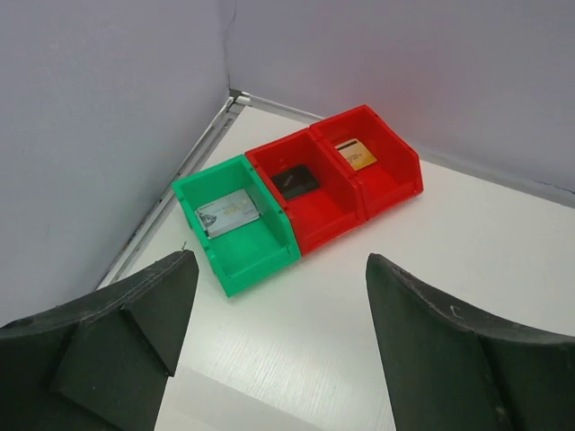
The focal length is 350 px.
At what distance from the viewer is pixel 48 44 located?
14.21 inches

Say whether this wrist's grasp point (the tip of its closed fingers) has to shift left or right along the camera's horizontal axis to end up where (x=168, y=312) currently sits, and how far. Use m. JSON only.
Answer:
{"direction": "left", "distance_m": 0.035}

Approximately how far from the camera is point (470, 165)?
66.3 cm

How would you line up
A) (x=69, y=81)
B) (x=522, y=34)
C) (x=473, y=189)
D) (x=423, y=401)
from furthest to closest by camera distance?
(x=473, y=189)
(x=522, y=34)
(x=69, y=81)
(x=423, y=401)

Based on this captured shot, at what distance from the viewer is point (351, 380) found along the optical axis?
1.501ft

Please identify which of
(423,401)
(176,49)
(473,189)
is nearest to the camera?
(423,401)

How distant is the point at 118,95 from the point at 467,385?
0.53 meters

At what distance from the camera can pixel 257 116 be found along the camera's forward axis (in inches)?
28.48

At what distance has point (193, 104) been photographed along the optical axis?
2.147 feet

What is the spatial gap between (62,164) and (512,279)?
0.65 m

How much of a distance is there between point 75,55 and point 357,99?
456 millimetres

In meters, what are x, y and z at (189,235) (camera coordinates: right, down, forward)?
(-0.164, 0.027, 0.583)

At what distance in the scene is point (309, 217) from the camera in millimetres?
576

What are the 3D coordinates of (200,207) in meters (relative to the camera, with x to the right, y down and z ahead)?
(-0.143, -0.019, 0.576)

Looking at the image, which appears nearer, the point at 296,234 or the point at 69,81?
the point at 69,81

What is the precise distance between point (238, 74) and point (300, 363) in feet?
1.86

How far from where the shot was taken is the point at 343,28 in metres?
0.56

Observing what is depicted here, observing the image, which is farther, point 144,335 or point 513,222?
point 513,222

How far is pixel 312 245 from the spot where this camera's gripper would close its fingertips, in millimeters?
373

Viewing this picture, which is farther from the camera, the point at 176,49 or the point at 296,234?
the point at 176,49

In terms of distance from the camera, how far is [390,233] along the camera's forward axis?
57.3cm

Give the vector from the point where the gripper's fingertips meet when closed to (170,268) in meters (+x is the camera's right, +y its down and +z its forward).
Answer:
(-0.035, 0.000, -0.032)

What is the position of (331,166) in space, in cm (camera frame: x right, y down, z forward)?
(6.8, -8.3, 55.3)

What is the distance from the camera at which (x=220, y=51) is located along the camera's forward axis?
67.8 cm

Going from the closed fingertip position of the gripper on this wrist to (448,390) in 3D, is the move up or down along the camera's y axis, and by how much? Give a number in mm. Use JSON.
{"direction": "down", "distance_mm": 18}

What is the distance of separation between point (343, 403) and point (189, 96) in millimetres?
553

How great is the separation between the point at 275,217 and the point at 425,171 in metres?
0.32
